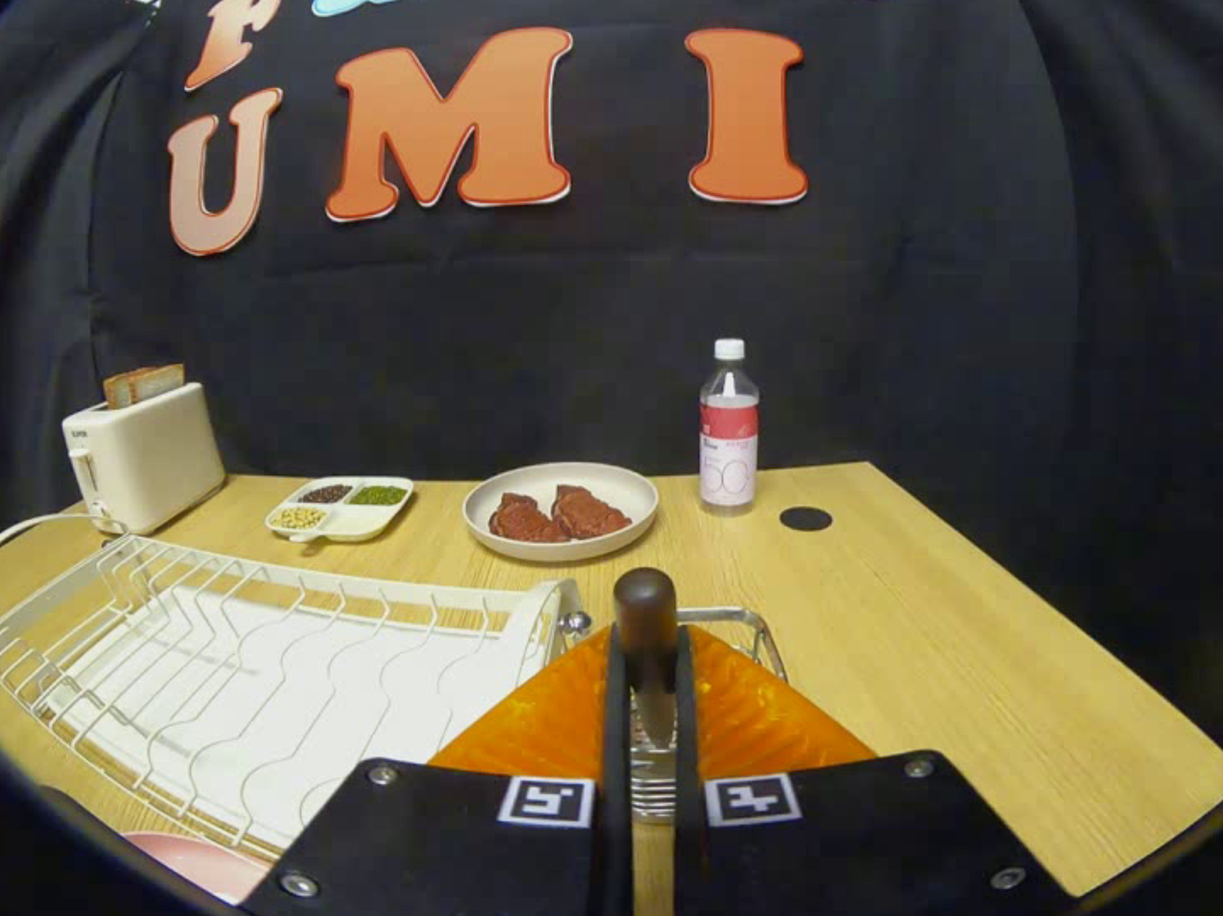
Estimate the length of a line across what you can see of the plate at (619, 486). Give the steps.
Physical span ≈ 18.5 cm
Opposite edges: (465, 522), (658, 503)
Span in pixels = √((658 − 465)² + (522 − 503)²) = 194 px
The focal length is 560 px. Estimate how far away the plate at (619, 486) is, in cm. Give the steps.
Depth = focal length × physical span / span in pixels = 560 × 18.5 / 194 = 53.4 cm
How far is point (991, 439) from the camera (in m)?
0.676
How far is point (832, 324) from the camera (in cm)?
65.5
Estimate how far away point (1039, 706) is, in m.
0.210
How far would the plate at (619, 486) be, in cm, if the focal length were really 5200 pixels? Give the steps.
Depth = focal length × physical span / span in pixels = 5200 × 18.5 / 194 = 495.9 cm
